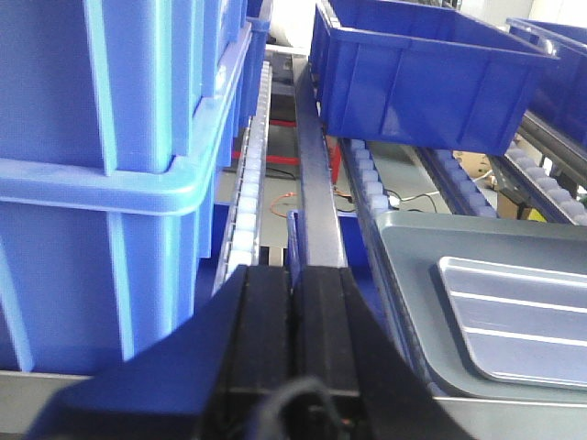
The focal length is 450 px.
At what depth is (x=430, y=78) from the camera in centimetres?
66.8

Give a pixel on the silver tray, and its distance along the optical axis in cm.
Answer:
(523,321), 40.3 cm

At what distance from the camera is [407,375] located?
0.076 metres

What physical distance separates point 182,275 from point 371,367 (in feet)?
0.812

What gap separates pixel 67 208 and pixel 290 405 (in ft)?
0.654

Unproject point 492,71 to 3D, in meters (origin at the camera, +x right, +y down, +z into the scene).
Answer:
(0.305, -0.185, 0.665)

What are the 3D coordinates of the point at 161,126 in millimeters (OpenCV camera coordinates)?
(-64, -38, 239)

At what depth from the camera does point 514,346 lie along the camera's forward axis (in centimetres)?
37.2

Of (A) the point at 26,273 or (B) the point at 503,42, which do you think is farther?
(B) the point at 503,42

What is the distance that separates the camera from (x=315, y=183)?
575 millimetres

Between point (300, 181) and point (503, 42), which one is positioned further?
point (503, 42)

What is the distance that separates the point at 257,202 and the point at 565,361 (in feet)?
1.123

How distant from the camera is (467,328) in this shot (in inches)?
14.90

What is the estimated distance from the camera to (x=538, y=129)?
2.722ft

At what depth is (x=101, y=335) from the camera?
0.296 metres

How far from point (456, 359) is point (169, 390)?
1.083 feet

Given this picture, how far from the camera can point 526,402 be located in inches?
12.75

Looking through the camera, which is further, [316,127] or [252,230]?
[316,127]
